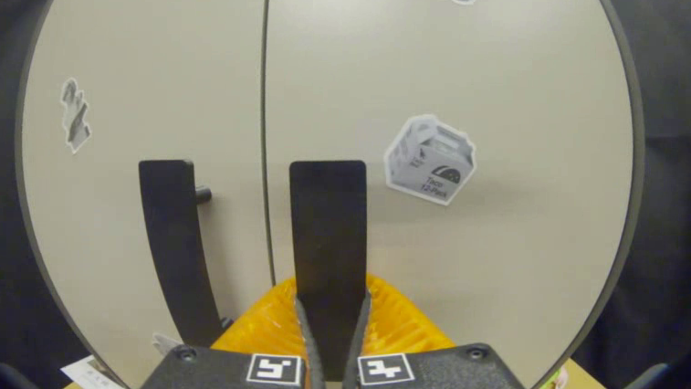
### Find the real distance, not the image one, between point (340,9) and point (207,200). In cm, please.
14.0 cm

### Find the real distance, not the image one, between point (452,19) and point (428,82). In cm, please.
4.8 cm

### Find the real distance, not the image one, between point (372,296) and point (519,173). In cm, please.
11.0 cm

### How much distance separates the camera from point (519,173), in cm?
14.6 cm

### Where along the depth axis is point (207,200), counting from the camera, in cm?
14.8 cm

